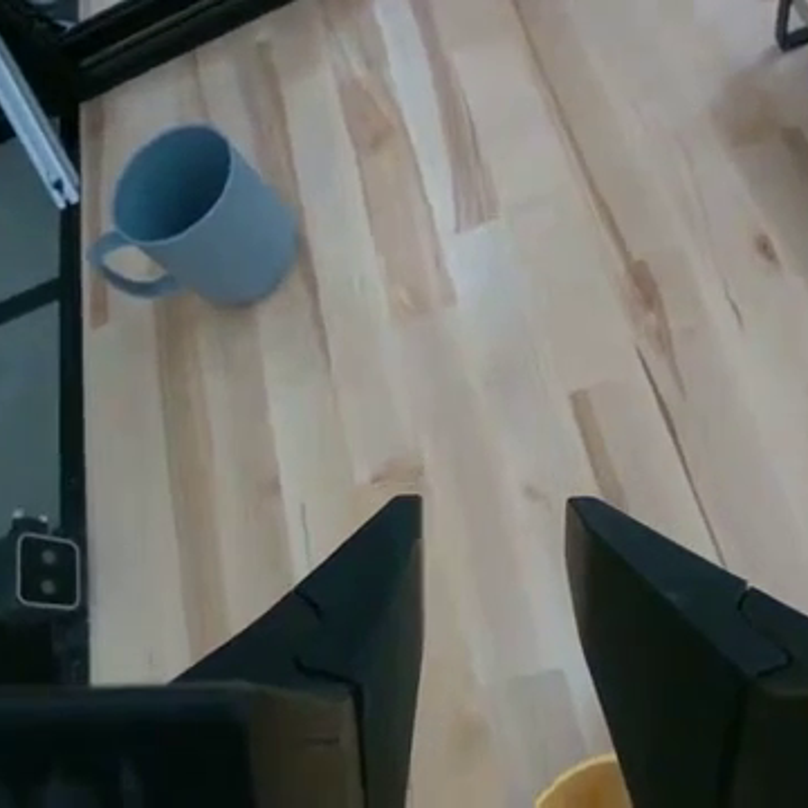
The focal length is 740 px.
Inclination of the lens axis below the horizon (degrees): 61
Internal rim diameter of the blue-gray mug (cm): 7.8
